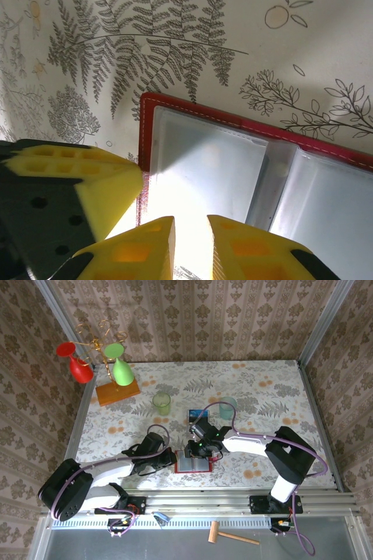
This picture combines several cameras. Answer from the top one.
**From the camera's point of view, is the glare-lit pocket at (204, 163) more than 300 mm away?**
No.

**What's the depth to pixel (350, 240)?**
About 87 mm.

**Work out how far pixel (244, 249) is from the camera's viewpoint.**
About 72 mm.

**What's the range from the camera to pixel (225, 92)?**
About 104 mm.

